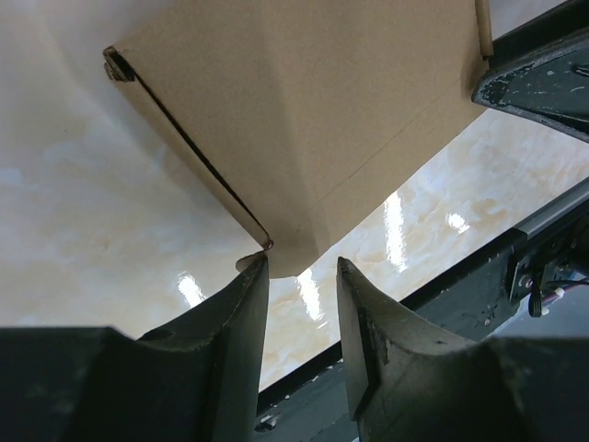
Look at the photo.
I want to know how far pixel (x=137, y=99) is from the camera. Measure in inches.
3.8 inches
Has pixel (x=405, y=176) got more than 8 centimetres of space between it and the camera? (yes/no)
Yes
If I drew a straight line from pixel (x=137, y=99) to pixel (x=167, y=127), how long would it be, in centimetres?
1.0 centimetres
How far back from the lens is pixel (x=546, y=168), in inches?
11.3 inches
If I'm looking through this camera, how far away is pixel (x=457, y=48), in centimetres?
14.6 centimetres
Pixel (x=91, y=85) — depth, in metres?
0.113 metres
